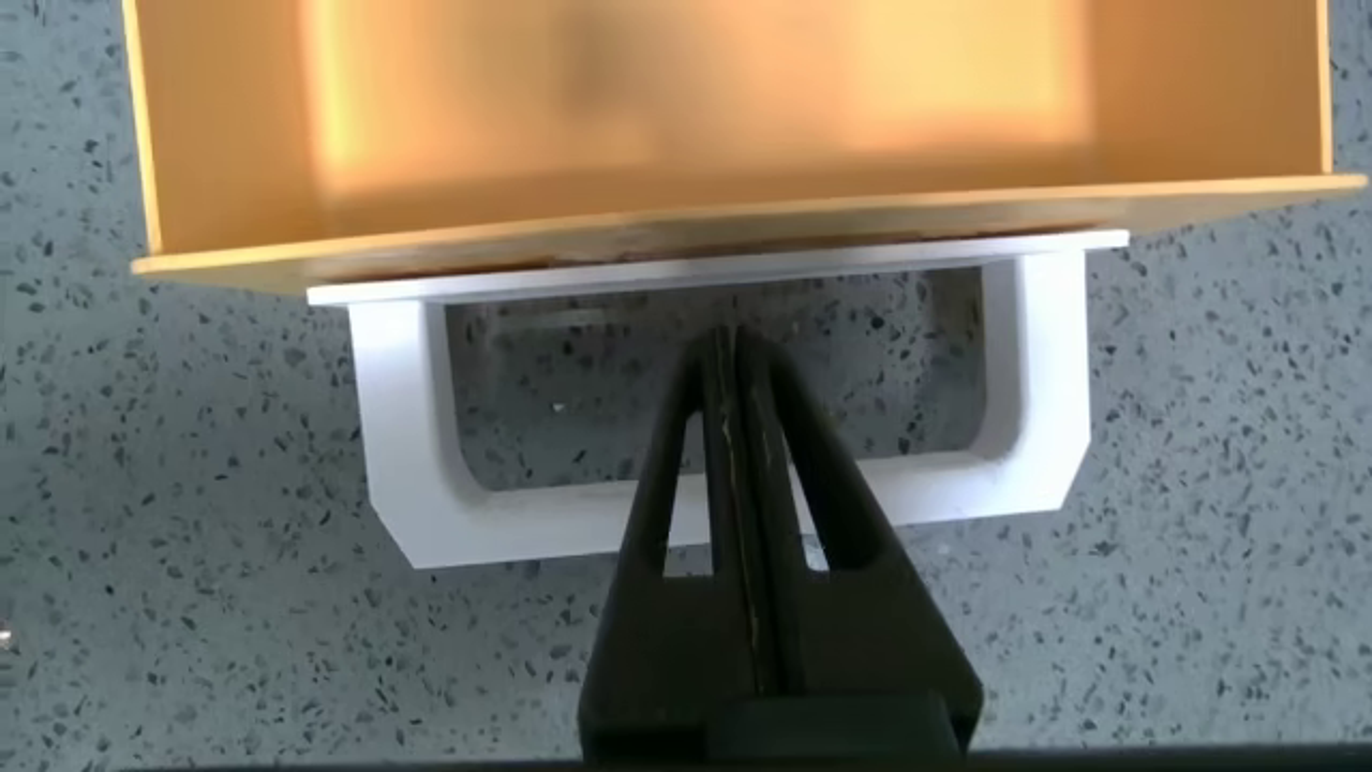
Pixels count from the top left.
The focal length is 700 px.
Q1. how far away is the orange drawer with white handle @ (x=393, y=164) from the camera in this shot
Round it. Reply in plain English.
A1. In this image, the depth of the orange drawer with white handle @ (x=393, y=164) is roughly 16 cm.

